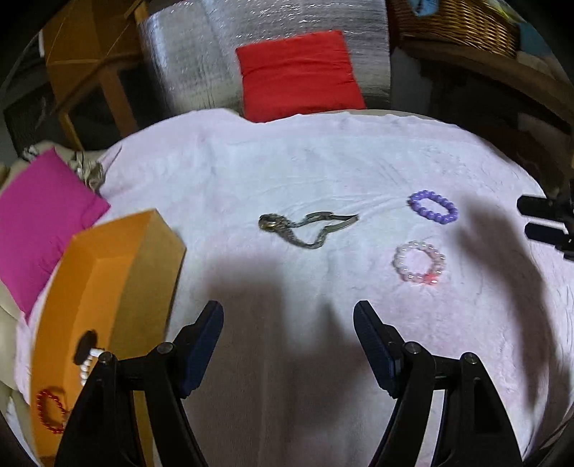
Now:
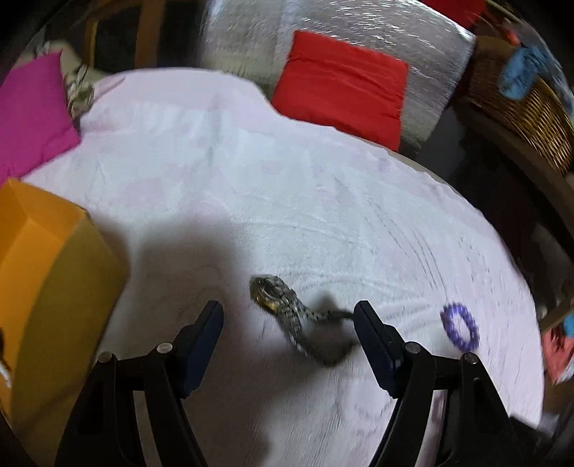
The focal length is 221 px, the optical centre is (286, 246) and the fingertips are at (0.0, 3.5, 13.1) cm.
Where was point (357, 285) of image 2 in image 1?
[327, 201]
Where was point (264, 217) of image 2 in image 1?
[260, 189]
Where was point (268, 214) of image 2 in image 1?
[262, 186]
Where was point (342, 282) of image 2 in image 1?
[316, 203]
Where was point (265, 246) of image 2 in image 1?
[265, 202]
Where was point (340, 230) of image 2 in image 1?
[311, 177]
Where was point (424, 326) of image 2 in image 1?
[389, 210]
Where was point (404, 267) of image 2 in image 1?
[367, 182]
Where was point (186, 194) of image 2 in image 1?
[207, 198]
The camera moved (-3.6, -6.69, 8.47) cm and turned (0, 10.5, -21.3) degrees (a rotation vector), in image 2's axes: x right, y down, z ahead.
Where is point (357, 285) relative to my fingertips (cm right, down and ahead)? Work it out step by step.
Match in image 1: (327, 201)
Lens distortion: small
With the camera's turn undone = (327, 201) rotated by (0, -10.5, 21.3) degrees = (300, 212)
Disparity in y = 212 - 285 = -73 px
Pixels from centre = 212 - 246 = -34 px
Depth = (focal length * move down - pixels from centre * move ahead) / disparity = (221 * (-6.69) - (-34) * 8.47) / (-73) = (-1478.49 - (-287.98)) / (-73) = -1190.51 / (-73) = 16.3 cm
Right of the camera ≈ 5.5 cm
Down from the camera ≈ 3.0 cm
From the fingertips = (right, down, depth) - fingertips = (5.5, 3.0, 16.3) - (0.0, 3.5, 13.1) = (5.5, -0.5, 3.2) cm
If I closed now, would that point be between the fingertips? no
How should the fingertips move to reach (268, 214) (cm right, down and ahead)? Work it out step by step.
Match in image 1: (262, 186)
Lens distortion: too large to triangulate
Estimated depth ≈ 19.2 cm
Right of the camera = (x - centre x) * depth / focal length = (268 - 286) * 19.2 / 221 = -1.6 cm
Down from the camera = (y - centre y) * depth / focal length = (214 - 246) * 19.2 / 221 = -2.8 cm
From the fingertips = (right, down, depth) - fingertips = (-1.6, -2.8, 19.2) - (0.0, 3.5, 13.1) = (-1.6, -6.3, 6.1) cm
If I closed now, would that point be between the fingertips? no
